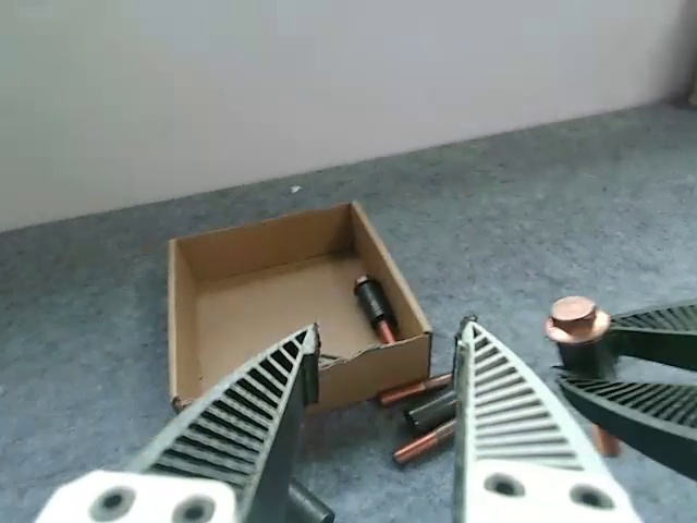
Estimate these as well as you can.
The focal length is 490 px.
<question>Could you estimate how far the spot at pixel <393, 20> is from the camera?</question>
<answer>Looks like 0.461 m.</answer>
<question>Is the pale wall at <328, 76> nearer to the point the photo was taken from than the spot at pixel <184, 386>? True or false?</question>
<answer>false</answer>
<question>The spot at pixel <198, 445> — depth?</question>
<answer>The depth is 0.089 m.</answer>
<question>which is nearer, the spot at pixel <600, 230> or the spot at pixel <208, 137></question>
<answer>The spot at pixel <600, 230> is nearer.</answer>
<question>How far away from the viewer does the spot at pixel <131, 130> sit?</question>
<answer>Maybe 0.463 m.</answer>
